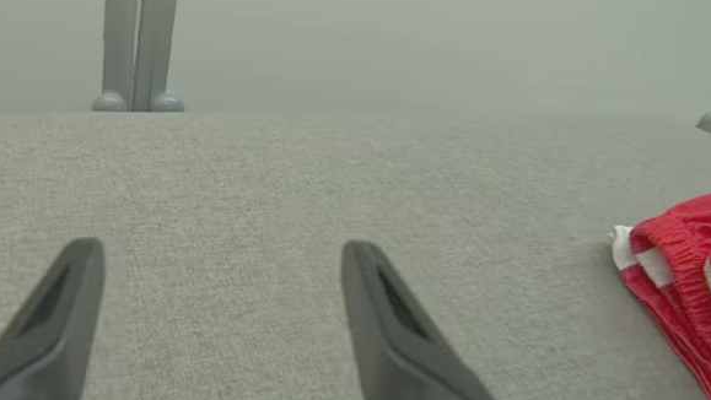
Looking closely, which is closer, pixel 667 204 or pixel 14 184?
pixel 14 184

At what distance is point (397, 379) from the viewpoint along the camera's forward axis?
83 millimetres

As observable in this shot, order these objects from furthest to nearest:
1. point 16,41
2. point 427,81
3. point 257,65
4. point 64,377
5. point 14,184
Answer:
1. point 427,81
2. point 257,65
3. point 16,41
4. point 14,184
5. point 64,377

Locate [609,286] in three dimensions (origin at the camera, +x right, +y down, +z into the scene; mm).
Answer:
(123, 44, 336)

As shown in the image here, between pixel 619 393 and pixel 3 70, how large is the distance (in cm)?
59.5

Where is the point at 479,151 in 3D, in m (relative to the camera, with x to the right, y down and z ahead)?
(0.081, -0.033, 0.445)

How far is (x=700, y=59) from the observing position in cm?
106.3

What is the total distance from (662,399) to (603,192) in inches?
7.36

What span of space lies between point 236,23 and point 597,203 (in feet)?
1.40

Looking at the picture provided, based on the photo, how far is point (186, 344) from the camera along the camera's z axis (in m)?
0.21

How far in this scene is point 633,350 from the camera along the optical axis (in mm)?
297

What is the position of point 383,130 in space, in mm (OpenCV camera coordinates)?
(18, -49, 447)

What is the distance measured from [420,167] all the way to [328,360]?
19.0 centimetres

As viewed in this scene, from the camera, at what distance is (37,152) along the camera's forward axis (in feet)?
0.97

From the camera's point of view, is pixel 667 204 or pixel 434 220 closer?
pixel 434 220

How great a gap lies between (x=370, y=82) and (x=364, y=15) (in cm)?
9.3

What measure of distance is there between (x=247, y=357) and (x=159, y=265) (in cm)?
5.9

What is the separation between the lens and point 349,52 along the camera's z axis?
2.501 ft

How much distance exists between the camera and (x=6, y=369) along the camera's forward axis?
6.6cm

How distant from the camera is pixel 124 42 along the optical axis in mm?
621

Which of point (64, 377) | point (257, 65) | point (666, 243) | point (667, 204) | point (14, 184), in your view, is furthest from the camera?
point (257, 65)

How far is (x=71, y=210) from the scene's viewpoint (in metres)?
0.26
